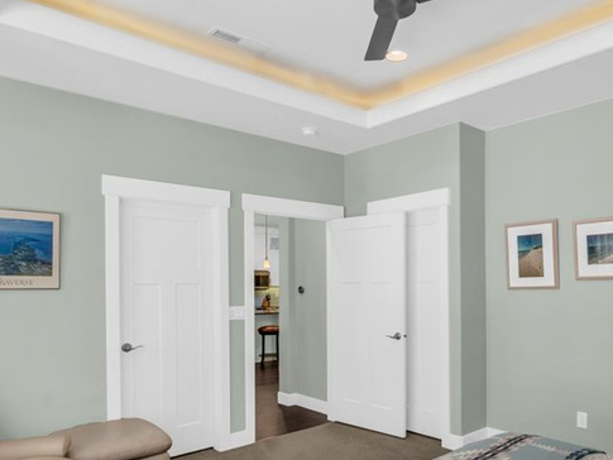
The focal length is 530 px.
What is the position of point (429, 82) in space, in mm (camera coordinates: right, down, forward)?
(973, -1114, 4119)

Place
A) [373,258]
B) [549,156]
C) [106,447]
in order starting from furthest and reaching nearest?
[373,258]
[549,156]
[106,447]

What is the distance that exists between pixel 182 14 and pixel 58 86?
1.13 m

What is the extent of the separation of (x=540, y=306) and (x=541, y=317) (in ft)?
0.30

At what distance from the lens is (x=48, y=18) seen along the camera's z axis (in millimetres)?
3190

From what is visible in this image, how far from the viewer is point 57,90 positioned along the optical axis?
3.98 meters

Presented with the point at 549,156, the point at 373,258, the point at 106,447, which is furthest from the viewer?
the point at 373,258

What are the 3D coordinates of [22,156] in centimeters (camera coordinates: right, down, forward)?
(-178, -45, 381)

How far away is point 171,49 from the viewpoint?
142 inches

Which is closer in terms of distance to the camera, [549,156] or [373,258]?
[549,156]

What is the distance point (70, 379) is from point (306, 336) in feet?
8.46

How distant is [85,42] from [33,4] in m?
0.27

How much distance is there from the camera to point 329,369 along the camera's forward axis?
17.3 ft

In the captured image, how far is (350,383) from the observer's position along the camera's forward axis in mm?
4990

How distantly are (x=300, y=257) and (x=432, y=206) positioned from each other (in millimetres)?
1959

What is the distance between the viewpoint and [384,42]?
2680mm

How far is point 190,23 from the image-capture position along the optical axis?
3.46 metres

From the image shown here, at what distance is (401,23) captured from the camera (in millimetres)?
3261

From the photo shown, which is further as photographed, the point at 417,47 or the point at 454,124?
the point at 454,124

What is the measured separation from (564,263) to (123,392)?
3443 millimetres

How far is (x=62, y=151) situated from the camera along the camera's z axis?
13.0 feet

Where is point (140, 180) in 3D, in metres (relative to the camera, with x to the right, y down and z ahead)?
(-1.18, -0.34, 4.23)
